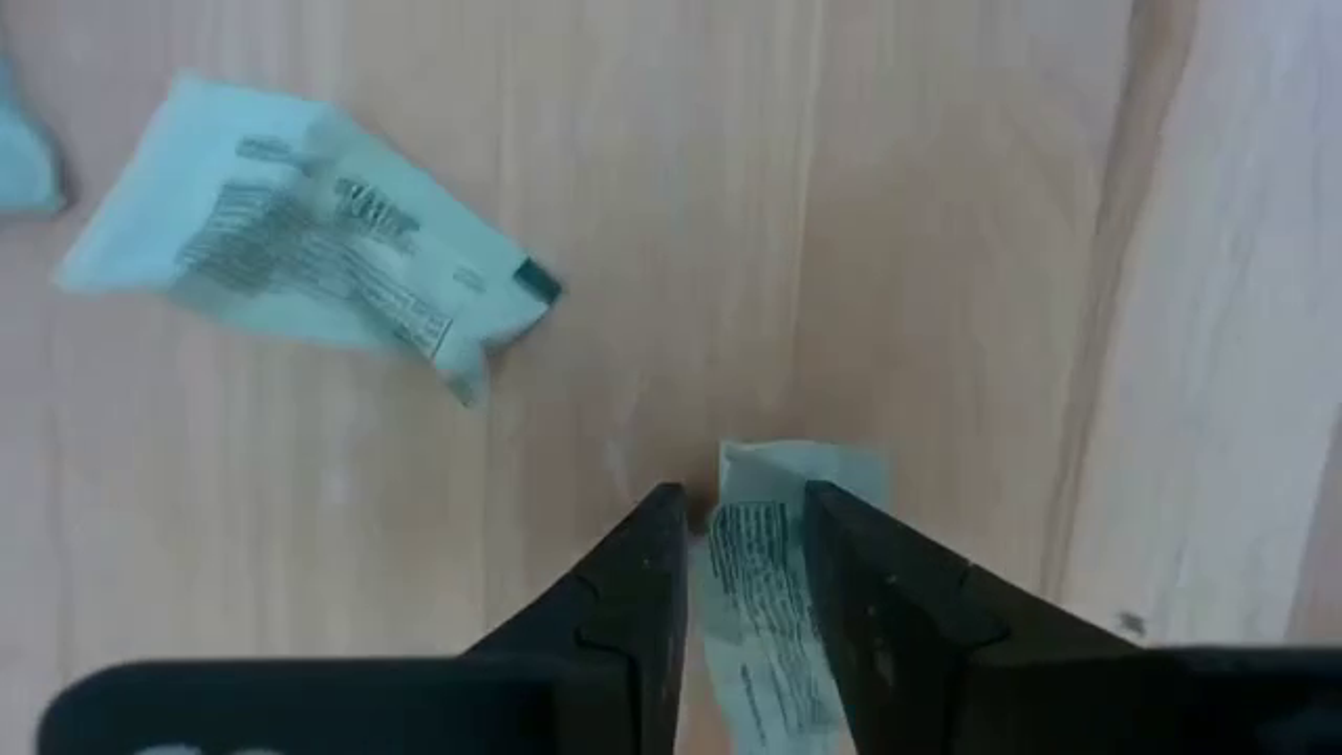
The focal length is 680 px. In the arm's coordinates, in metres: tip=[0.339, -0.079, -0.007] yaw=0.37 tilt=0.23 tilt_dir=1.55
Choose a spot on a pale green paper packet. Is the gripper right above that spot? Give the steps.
Pale green paper packet: pixel (776, 691)
Going straight down, the gripper lands at: (739, 502)
Gap right in the image ~ 0.004 m
Gap up in the image ~ -0.027 m
Image right, in the arm's axes = (cos(yaw), sin(yaw)) = (cos(0.37), sin(0.37)) = (0.932, 0.362)
Image up, in the arm's axes = (-sin(yaw), cos(yaw)) = (-0.362, 0.932)
Move = gap right * image right + gap up * image up = 0.004 * (0.932, 0.362) + (-0.027) * (-0.362, 0.932) = (0.014, -0.024) m
Target = tip + move = (0.339, -0.079) + (0.014, -0.024) = (0.353, -0.103) m
Distance to move = sqrt(0.014**2 + (-0.024)**2) = 0.028 m
Lined up (within 0.02 m)? 0.028 >= 0.02, so no
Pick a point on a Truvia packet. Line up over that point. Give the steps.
Truvia packet: pixel (273, 219)
Going straight down, the gripper lands at: (739, 502)
Gap right in the image ~ -0.067 m
Gap up in the image ~ 0.043 m
Image right, in the arm's axes = (cos(yaw), sin(yaw)) = (cos(0.37), sin(0.37)) = (0.932, 0.362)
Image up, in the arm's axes = (-sin(yaw), cos(yaw)) = (-0.362, 0.932)
Move = gap right * image right + gap up * image up = -0.067 * (0.932, 0.362) + 0.043 * (-0.362, 0.932) = (-0.078, 0.016) m
Target = tip + move = (0.339, -0.079) + (-0.078, 0.016) = (0.261, -0.063) m
Distance to move = sqrt((-0.078)**2 + 0.016**2) = 0.080 m
Already lined up (within 0.02 m)? 0.080 >= 0.02, so no
